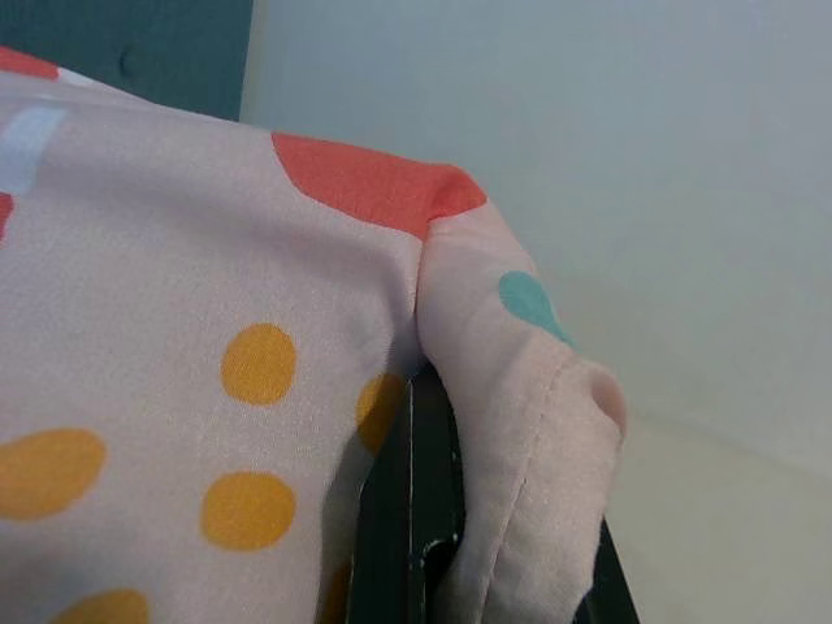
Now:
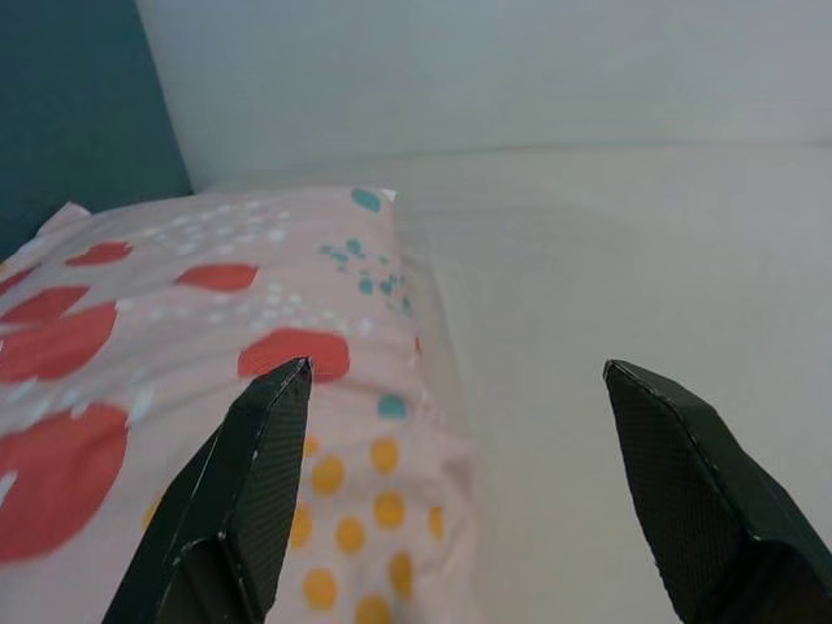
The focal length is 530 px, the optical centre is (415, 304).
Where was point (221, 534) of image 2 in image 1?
on the gripper
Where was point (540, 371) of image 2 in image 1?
out of view
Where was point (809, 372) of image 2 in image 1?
out of view
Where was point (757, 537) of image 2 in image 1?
on the gripper
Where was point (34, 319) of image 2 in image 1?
out of view
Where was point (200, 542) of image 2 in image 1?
on the gripper
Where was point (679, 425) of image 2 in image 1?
on the gripper
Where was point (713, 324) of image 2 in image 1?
out of view
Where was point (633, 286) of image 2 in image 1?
out of view
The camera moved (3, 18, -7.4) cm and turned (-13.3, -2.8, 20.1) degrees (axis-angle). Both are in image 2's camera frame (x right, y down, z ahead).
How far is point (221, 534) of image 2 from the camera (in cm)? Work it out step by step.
In image 1: it moves with the camera, so can't triangulate
Estimated depth ≈ 6.6 cm
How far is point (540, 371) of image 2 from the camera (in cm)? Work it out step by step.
In image 1: out of view, so can't triangulate
Estimated depth ≈ 42.1 cm
